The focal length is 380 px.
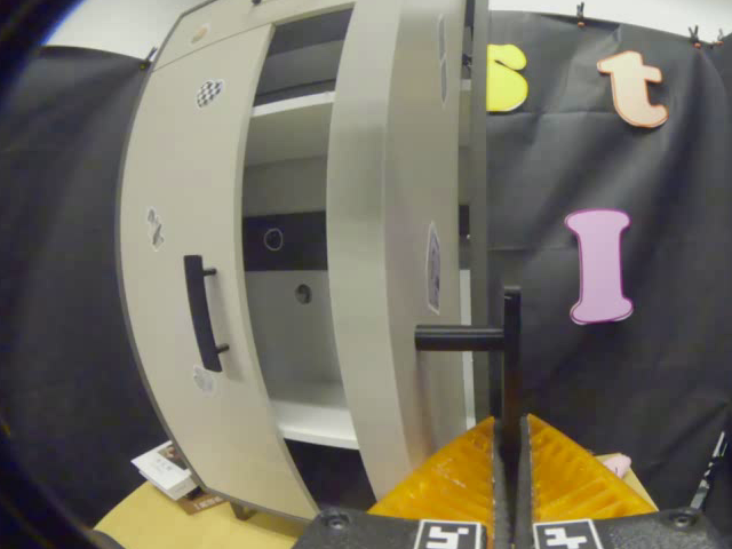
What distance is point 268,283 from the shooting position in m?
0.807

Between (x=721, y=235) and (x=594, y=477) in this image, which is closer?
(x=594, y=477)

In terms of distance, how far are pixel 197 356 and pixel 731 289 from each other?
1.223 metres

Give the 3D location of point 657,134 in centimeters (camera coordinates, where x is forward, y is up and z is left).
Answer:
(68.9, 45.5, -73.7)

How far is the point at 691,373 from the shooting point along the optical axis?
694 millimetres

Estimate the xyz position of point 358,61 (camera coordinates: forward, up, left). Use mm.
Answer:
(86, 65, 8)

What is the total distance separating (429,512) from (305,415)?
0.532m

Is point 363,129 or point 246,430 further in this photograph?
point 246,430

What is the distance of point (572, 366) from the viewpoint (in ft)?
2.649

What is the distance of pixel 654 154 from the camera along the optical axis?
0.688 meters

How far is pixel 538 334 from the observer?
0.824 m

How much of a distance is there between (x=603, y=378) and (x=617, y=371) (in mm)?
45

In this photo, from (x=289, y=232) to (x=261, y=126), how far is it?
343 mm

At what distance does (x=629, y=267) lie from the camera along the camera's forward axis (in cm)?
73.9

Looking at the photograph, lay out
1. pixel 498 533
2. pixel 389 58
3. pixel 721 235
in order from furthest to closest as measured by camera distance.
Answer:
pixel 721 235, pixel 389 58, pixel 498 533

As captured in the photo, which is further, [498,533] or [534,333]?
[534,333]

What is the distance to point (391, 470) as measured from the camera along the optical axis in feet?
0.328

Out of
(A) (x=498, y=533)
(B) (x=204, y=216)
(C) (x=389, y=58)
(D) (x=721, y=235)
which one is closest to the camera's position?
(A) (x=498, y=533)

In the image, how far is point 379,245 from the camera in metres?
0.092

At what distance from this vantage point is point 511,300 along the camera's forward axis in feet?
0.350

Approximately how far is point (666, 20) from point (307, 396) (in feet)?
5.402

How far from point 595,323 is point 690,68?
992mm

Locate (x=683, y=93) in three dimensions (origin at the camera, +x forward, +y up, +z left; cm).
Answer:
(64.0, 63.7, -84.2)
